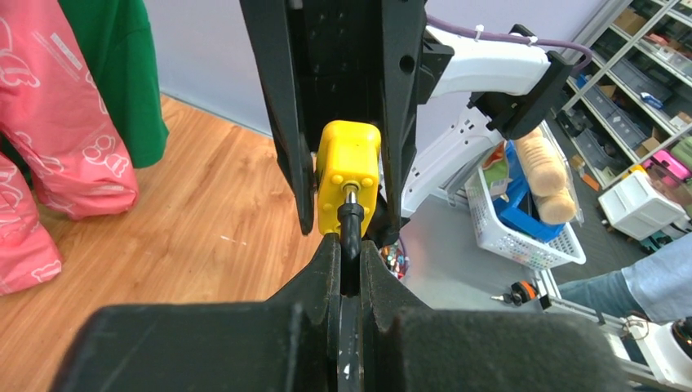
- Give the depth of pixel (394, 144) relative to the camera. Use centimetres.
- Roughly 17.0 cm
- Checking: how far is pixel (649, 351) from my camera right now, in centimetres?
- Roughly 78.2 cm
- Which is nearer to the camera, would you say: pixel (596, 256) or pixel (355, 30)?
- Pixel (355, 30)
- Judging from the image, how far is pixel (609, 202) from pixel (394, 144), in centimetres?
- Roughly 382.9 cm
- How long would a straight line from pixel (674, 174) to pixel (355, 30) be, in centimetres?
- Roughly 402.4 cm
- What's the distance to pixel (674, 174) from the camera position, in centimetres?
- Roughly 305.3 cm
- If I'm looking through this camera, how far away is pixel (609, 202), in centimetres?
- Roughly 320.2 cm
